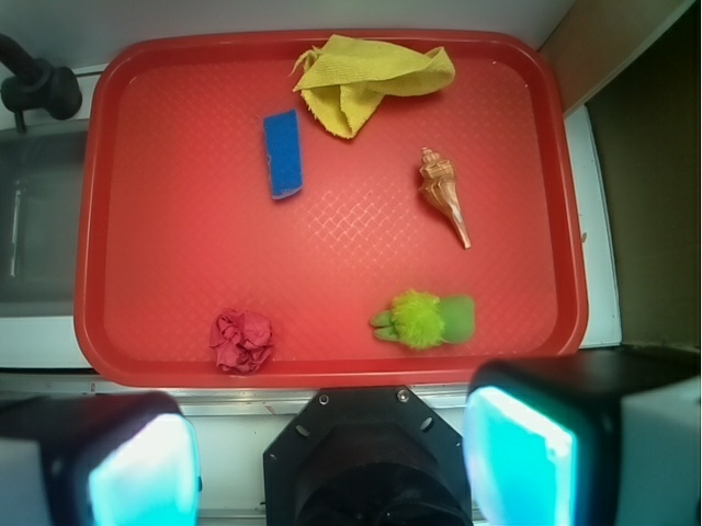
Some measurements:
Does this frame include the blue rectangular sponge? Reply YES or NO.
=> YES
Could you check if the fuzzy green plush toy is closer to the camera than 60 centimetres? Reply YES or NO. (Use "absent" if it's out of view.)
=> YES
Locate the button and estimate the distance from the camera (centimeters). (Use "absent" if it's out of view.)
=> absent
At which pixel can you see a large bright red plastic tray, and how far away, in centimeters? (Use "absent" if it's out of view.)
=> (x=165, y=66), 31.0 centimetres
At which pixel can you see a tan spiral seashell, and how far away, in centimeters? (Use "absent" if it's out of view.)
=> (x=443, y=195), 27.8 centimetres
